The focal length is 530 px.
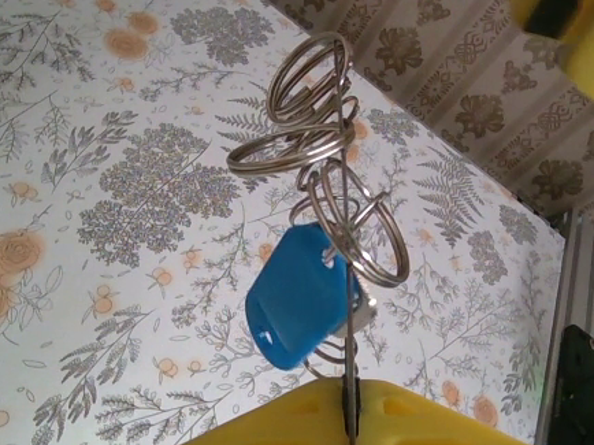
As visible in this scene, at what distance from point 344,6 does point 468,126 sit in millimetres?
236

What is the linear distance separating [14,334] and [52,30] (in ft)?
0.943

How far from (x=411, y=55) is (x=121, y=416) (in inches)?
22.04

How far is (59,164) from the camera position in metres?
0.427

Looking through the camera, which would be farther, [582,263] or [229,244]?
[582,263]

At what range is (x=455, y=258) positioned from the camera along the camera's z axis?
563 millimetres

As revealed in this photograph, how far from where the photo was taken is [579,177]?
0.689m

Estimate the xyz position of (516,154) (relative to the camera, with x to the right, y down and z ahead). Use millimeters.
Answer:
(304, -95, 712)

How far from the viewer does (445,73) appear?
2.268ft

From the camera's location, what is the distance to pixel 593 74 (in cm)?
8.5

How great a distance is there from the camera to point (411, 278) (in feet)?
1.702

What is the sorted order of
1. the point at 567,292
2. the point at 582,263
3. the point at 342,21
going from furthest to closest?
the point at 342,21 > the point at 582,263 > the point at 567,292

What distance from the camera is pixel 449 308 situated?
20.43 inches

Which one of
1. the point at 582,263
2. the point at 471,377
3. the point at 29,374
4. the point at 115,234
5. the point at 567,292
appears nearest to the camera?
the point at 29,374

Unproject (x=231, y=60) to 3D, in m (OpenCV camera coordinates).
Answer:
(-0.069, -0.174, 0.578)

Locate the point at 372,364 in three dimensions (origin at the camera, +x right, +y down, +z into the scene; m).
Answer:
(0.065, 0.120, 0.448)

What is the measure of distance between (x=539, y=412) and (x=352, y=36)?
0.520 m

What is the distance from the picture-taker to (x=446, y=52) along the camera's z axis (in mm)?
673

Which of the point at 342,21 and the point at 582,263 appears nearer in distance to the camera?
the point at 582,263

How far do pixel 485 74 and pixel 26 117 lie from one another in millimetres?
521

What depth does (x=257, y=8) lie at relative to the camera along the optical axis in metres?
0.650

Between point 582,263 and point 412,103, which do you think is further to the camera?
point 412,103

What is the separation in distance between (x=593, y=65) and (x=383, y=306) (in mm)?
416
